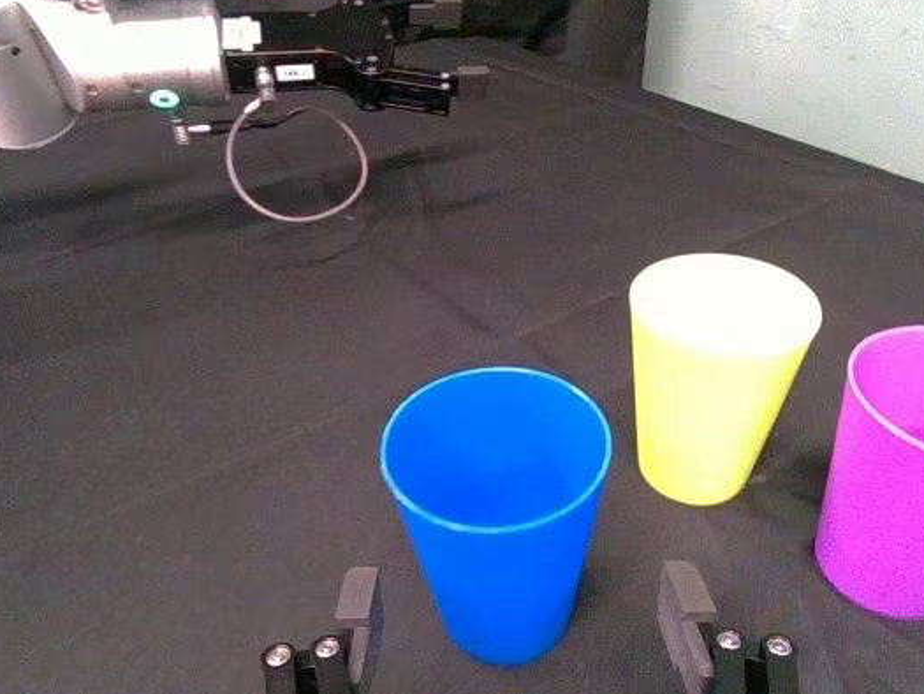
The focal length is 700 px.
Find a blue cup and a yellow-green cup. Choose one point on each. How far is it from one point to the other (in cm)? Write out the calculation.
Blue cup: pixel (495, 455), depth ≈ 23.6 cm
Yellow-green cup: pixel (694, 317), depth ≈ 24.8 cm
Offset in the image plane ≈ 8.6 cm
Depth offset = 24.8 − 23.6 = 1.2 cm
Total distance = √(offset in the image plane² + depth offset²) = √(8.6² + 1.2²) = 8.7 cm
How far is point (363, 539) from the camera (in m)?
0.270
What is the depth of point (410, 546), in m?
0.266
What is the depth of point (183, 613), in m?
0.249
